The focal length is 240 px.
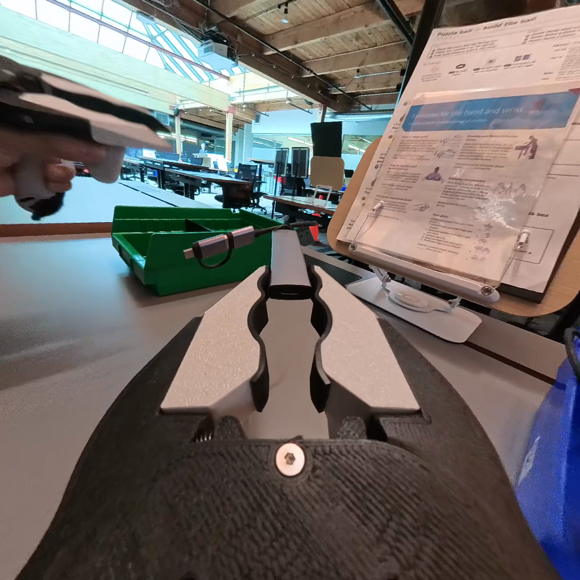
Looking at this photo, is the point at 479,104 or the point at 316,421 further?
the point at 479,104

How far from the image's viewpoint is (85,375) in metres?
0.23

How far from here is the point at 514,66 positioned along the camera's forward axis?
368 mm

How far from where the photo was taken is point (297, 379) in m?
0.27

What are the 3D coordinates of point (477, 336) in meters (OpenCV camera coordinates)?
(0.317, 0.078, 0.412)

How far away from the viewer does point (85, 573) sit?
0.121ft

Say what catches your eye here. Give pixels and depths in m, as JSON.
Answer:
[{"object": "skylight", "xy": [94, 22], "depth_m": 4.510}, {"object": "wooden reading stand", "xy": [348, 194], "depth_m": 0.458}, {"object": "grey table", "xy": [78, 314], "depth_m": 0.312}]

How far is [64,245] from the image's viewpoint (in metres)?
0.51

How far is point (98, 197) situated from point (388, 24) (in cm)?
577.3

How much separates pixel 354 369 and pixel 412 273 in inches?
13.20

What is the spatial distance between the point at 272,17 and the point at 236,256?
632.4cm

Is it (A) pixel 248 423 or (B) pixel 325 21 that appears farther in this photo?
(B) pixel 325 21

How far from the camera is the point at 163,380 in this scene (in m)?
0.07

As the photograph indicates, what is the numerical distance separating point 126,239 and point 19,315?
0.22 m

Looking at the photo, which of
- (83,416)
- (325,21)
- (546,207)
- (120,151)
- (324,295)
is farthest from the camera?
(325,21)

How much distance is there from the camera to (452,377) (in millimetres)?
306

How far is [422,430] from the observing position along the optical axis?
0.191ft

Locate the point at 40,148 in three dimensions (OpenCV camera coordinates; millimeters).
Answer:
(-207, -117, 201)
